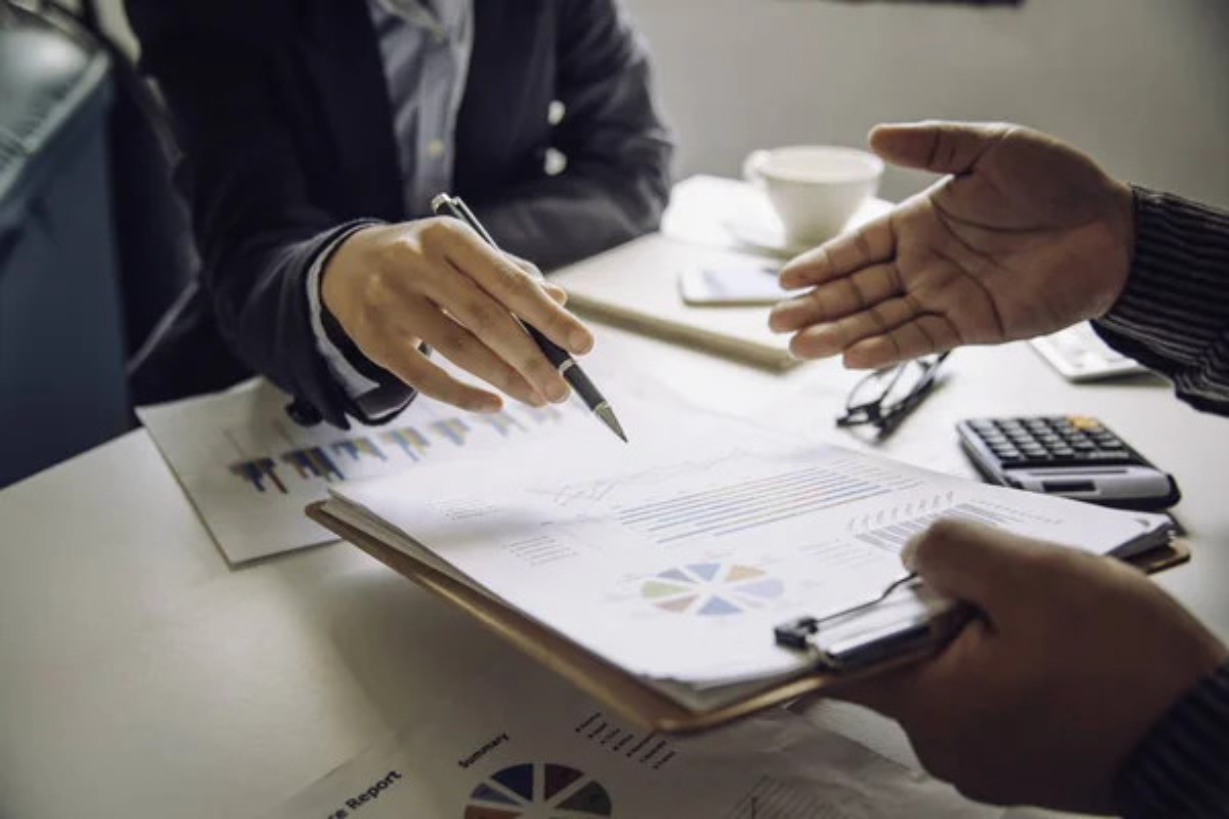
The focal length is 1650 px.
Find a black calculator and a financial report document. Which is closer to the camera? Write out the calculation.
Black calculator: at (1066, 461), depth ≈ 73.8 cm
Financial report document: at (695, 533), depth ≈ 64.8 cm
Depths: 64.8 < 73.8
Closer to the camera: financial report document
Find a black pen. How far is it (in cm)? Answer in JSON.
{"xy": [535, 334], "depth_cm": 72.0}
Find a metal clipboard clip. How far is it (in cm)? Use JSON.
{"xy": [877, 635], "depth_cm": 56.8}
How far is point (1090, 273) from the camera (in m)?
0.80
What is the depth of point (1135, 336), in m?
0.80
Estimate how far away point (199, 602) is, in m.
0.67
